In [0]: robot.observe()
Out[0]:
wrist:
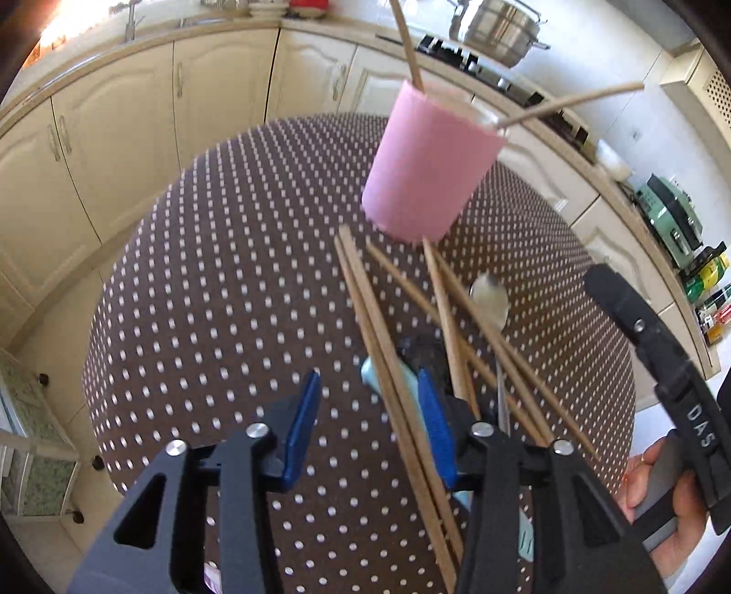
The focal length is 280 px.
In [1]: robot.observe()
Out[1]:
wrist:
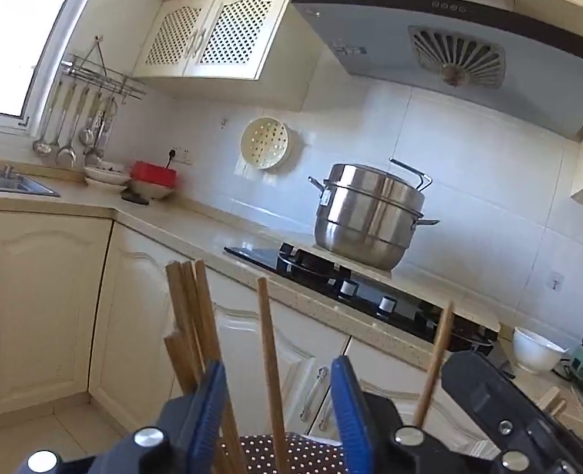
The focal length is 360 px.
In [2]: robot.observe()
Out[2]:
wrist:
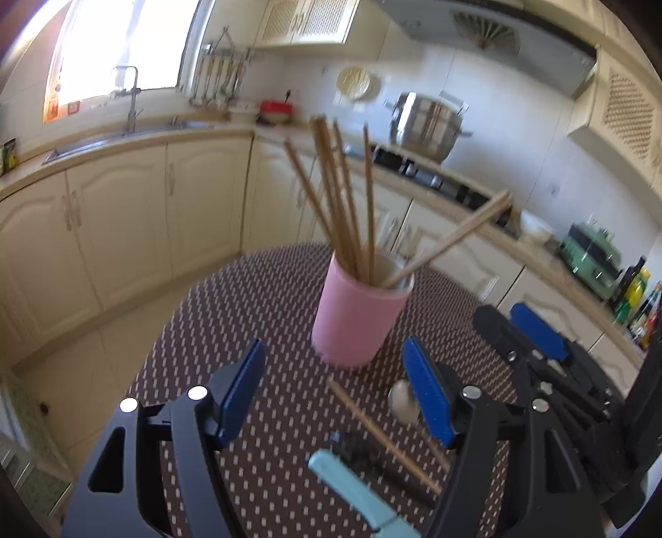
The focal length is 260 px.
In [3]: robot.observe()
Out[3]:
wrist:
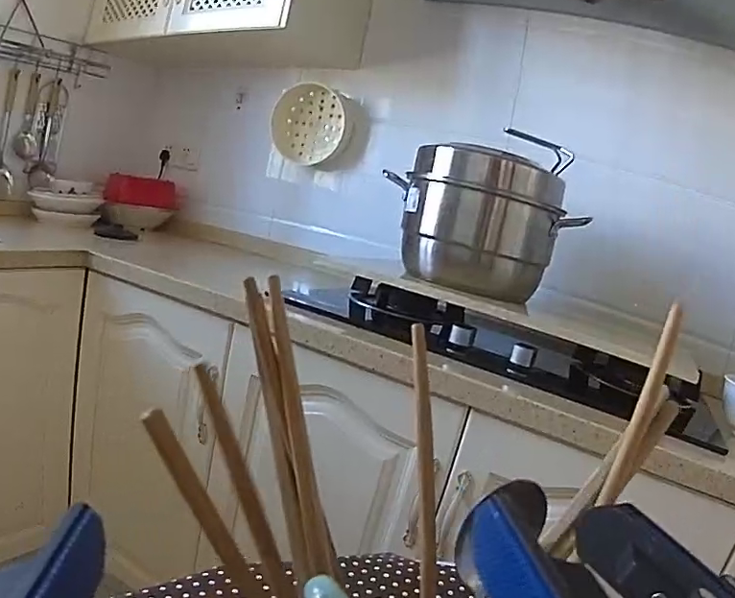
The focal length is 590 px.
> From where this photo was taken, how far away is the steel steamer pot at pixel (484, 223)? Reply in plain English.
Around 946 millimetres.
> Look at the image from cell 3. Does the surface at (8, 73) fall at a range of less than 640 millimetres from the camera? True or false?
false
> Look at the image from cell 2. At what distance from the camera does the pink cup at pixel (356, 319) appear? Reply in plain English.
Depth: 226 millimetres.
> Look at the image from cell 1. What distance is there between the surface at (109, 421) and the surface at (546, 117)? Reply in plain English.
Estimated: 1828 millimetres.
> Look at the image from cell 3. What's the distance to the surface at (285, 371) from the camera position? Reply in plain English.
It's 193 millimetres away.
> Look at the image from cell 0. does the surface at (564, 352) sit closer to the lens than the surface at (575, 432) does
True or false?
false
